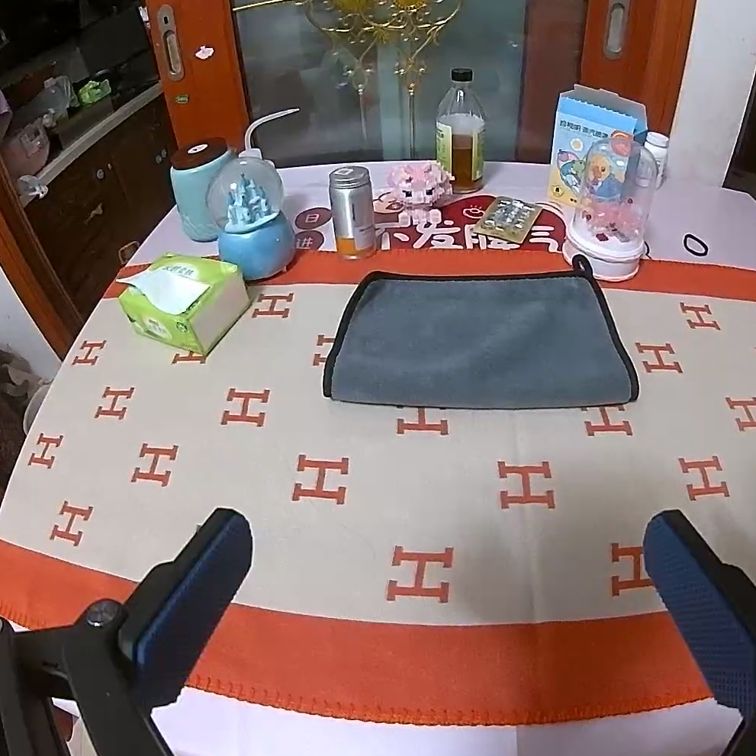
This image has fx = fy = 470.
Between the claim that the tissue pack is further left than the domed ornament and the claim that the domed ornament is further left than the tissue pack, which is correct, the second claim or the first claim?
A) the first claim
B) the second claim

A) the first claim

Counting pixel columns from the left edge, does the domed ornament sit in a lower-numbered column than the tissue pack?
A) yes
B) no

B) no

